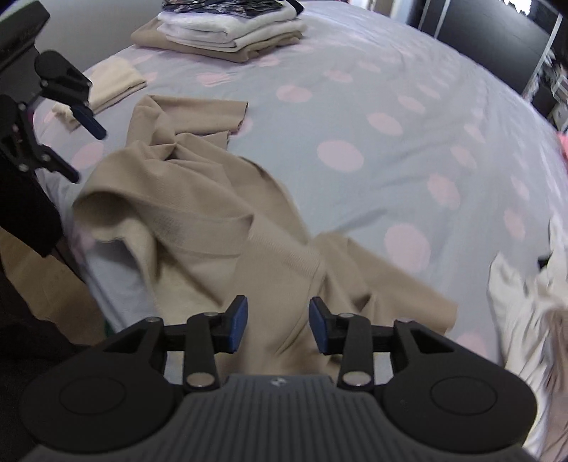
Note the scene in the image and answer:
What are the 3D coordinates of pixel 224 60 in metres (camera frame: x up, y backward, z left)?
(0.418, -0.515, 0.134)

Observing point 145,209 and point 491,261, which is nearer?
point 145,209

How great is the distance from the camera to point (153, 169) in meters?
0.26

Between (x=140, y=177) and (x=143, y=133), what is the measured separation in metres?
0.14

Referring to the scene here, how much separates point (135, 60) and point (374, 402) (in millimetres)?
849

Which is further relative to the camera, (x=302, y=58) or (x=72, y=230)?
(x=302, y=58)

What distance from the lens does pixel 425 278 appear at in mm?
300

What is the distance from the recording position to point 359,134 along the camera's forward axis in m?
0.41

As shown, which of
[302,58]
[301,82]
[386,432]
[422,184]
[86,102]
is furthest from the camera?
[302,58]

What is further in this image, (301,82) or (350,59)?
(350,59)

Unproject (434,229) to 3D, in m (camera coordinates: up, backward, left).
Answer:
(0.013, -0.337, -0.220)

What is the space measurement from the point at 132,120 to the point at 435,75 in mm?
854

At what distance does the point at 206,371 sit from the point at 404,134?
1.654 ft

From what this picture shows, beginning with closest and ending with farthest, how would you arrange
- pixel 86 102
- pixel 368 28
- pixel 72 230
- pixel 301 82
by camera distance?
pixel 86 102 → pixel 72 230 → pixel 301 82 → pixel 368 28

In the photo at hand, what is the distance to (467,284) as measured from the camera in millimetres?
299

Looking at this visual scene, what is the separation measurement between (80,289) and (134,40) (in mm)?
867

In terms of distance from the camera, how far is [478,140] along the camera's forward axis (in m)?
0.47

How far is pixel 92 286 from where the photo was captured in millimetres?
276

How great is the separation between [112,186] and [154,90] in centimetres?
35.0

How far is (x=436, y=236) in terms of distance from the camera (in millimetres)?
332

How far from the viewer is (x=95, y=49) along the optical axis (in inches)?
35.84

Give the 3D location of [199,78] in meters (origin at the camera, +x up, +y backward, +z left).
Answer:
(0.338, -0.470, 0.174)

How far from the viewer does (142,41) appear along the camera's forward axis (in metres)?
0.57
